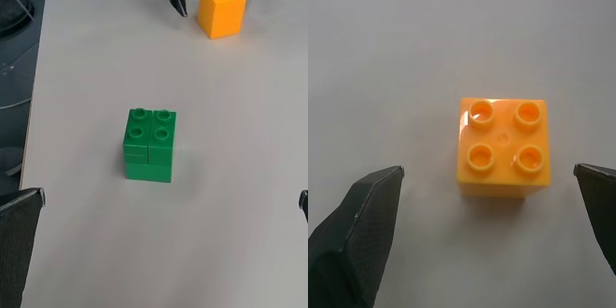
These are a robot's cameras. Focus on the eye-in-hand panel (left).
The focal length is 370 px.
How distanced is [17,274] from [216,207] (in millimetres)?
174

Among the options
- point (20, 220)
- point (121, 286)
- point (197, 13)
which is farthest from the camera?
point (197, 13)

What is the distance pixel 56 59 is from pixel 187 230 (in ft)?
0.695

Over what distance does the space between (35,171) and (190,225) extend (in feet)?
0.373

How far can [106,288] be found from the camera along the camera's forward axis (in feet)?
0.663

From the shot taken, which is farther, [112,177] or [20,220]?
[112,177]

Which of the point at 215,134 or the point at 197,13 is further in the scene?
the point at 197,13

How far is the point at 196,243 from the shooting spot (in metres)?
0.221

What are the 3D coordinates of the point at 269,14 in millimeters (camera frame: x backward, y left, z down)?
(-386, -118, -143)

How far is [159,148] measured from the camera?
224 millimetres

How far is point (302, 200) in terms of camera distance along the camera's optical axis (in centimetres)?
10.3

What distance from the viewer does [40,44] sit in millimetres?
363

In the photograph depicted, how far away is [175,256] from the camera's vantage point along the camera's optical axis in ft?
0.708

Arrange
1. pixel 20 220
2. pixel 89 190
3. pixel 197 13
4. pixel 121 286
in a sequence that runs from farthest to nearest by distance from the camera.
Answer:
pixel 197 13
pixel 89 190
pixel 121 286
pixel 20 220

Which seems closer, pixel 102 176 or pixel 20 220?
pixel 20 220

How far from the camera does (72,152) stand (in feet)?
0.888

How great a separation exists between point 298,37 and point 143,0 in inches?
6.35

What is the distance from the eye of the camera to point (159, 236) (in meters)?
0.225

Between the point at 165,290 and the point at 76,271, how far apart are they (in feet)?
0.173

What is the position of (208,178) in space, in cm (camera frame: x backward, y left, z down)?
(-25.5, -3.8, 1.7)

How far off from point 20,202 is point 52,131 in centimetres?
20.7

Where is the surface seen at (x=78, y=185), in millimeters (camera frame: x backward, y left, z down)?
(-251, 51, 21)

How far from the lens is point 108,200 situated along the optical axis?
0.796ft
